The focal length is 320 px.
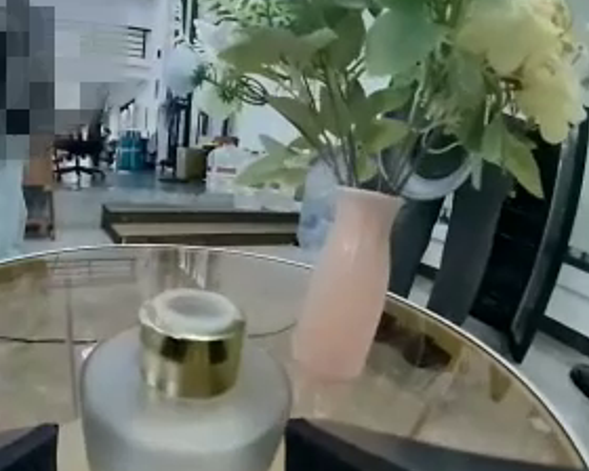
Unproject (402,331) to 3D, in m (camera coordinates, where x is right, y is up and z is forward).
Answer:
(0.142, -0.117, 0.415)

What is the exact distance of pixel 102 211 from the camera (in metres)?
2.08

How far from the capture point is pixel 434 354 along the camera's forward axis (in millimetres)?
379

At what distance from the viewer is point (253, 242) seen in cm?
238.1

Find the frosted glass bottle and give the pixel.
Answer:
(184, 453)

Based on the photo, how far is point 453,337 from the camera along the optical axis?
0.37 metres

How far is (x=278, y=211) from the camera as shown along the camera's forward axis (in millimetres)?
2977

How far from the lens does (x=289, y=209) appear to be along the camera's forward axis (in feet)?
10.06

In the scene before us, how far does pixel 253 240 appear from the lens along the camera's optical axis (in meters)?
2.38

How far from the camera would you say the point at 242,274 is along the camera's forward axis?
19.68 inches
